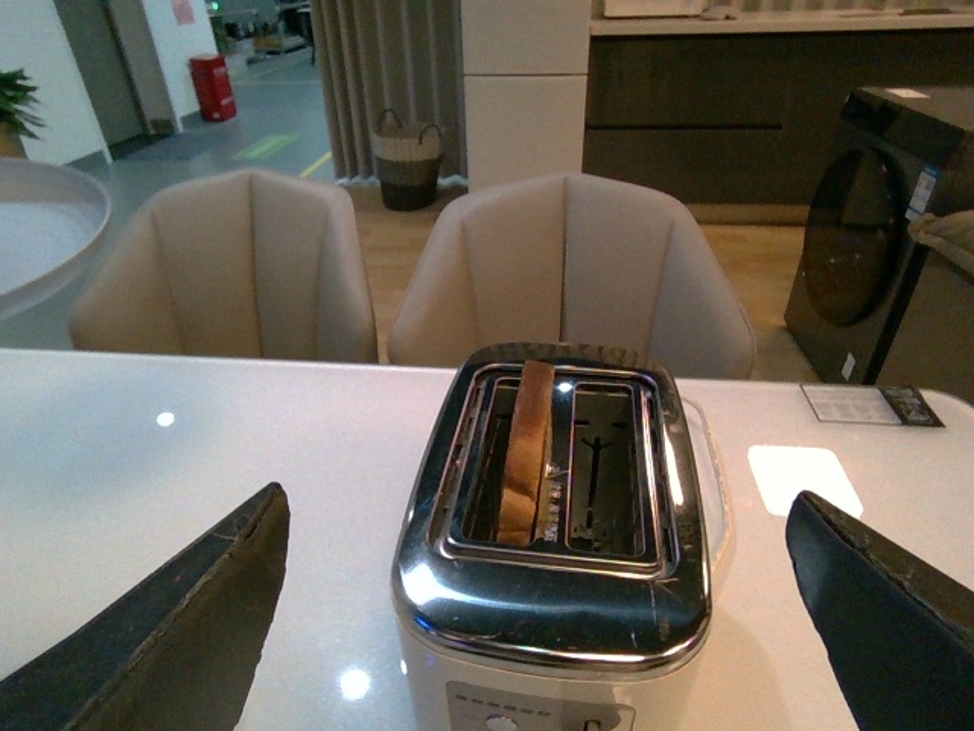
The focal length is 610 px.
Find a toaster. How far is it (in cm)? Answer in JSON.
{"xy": [563, 620], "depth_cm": 25.9}
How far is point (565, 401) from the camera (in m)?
0.40
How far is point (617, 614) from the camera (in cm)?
25.9
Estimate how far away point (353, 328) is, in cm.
88.1
